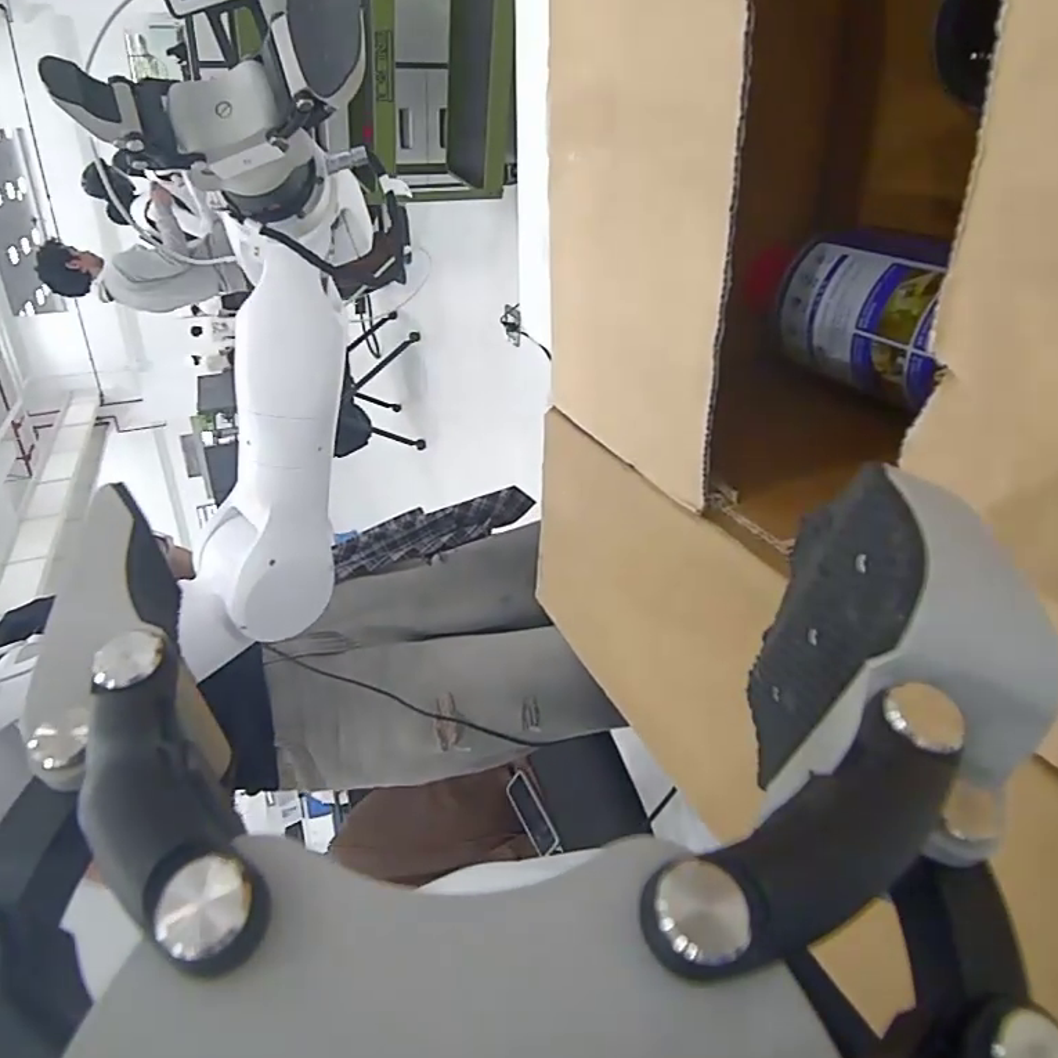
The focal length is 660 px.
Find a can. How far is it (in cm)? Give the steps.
Location: (854, 304)
Endpoints: (837, 380), (848, 233)
Size in the image = sqrt((848 - 837)^2 + (380 - 233)^2) = 147 px
Physical size: about 6.2 cm
Depth = focal length * physical size / size in the image = 660 * 6.2 / 147 = 27.8 cm
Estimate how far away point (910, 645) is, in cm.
7.1
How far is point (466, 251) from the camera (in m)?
2.417
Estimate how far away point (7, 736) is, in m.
0.487
